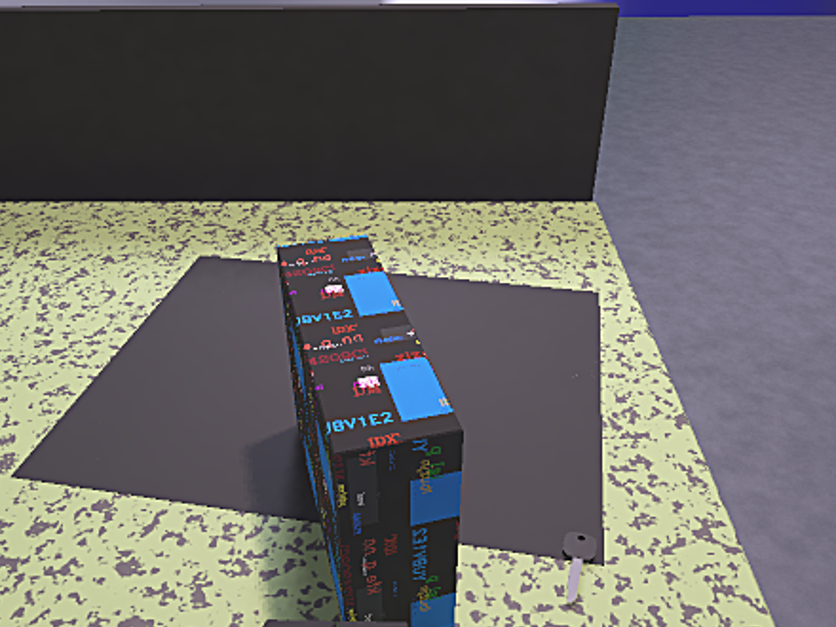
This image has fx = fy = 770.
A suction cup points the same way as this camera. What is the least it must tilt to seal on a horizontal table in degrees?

57

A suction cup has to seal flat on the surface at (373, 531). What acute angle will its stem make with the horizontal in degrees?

0

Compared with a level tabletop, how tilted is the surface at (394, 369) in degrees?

0

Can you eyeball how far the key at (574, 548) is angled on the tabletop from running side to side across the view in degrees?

72

